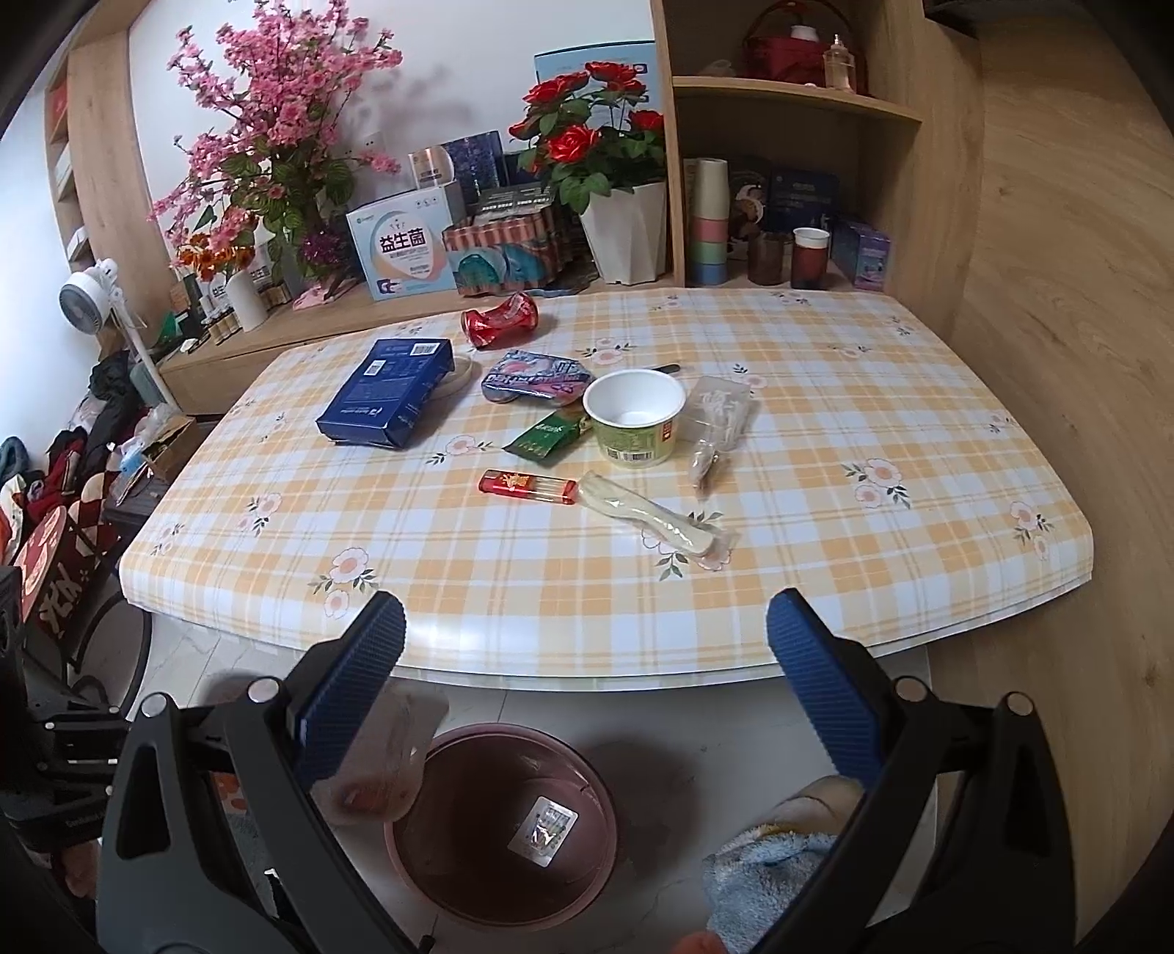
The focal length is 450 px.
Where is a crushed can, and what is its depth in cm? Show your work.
Position in the image: (499, 321)
Edge pixels: (466, 336), (537, 309)
Size in pixels = sqrt((537 - 466)^2 + (336 - 309)^2) = 76 px
Actual size: about 10.0 cm
Depth = focal length * actual size / size in pixels = 450 * 10.0 / 76 = 59.2 cm
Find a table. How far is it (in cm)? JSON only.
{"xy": [843, 609], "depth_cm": 27.0}
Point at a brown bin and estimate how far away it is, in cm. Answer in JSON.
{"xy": [507, 829], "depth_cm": 50.2}
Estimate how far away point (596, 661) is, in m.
0.28
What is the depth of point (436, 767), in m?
0.44
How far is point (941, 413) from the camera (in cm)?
40.1
